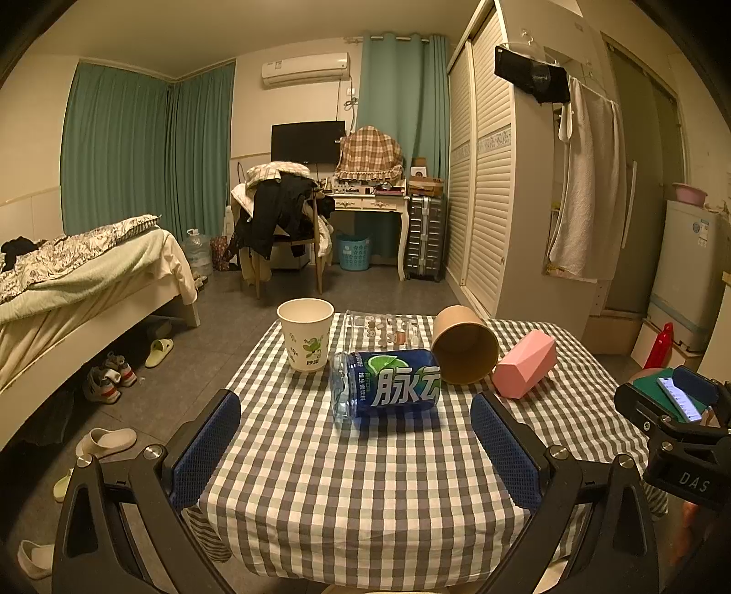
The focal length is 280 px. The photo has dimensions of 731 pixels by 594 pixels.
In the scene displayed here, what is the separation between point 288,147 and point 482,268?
2.064 meters

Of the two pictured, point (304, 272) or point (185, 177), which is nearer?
point (304, 272)

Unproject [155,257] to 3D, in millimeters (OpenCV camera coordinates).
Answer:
(-898, -252, 1016)

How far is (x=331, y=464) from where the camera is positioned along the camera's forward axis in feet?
0.744

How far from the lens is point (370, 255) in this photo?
103.15 inches

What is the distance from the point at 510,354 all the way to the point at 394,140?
245.3cm

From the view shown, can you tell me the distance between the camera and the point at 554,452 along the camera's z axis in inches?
2.43

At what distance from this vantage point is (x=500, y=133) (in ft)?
3.660

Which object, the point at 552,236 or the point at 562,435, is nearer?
the point at 562,435

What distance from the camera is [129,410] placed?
32.12 inches

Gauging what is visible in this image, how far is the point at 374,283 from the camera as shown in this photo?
222.9cm

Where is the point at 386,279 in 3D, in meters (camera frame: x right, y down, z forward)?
(0.264, -0.281, 2.335)

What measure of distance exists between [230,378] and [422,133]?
2.483 metres

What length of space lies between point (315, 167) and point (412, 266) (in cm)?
130.4

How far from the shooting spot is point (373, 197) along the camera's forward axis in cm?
208.4

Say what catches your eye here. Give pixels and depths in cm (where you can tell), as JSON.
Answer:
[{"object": "bed", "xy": [68, 283]}, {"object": "pink faceted cup", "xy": [525, 370], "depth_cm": 27.8}, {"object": "floor", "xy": [164, 396], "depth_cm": 93.7}, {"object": "wardrobe", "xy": [479, 182], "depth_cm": 153.3}, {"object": "cut blue bottle", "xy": [386, 386], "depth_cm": 25.8}, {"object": "clear plastic cup", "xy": [381, 329]}]

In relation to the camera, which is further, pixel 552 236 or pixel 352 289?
pixel 352 289

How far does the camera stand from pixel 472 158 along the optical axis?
1.560 meters
